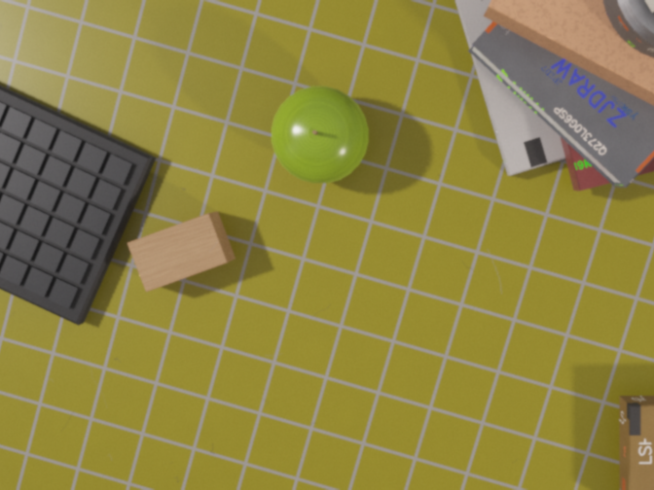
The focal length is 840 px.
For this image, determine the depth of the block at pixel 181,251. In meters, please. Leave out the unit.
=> 0.576
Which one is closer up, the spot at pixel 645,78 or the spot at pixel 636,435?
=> spot at pixel 645,78
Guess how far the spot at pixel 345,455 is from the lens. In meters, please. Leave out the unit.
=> 0.609
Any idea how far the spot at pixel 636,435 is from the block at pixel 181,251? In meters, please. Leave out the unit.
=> 0.333
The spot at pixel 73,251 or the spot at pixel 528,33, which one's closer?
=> spot at pixel 528,33
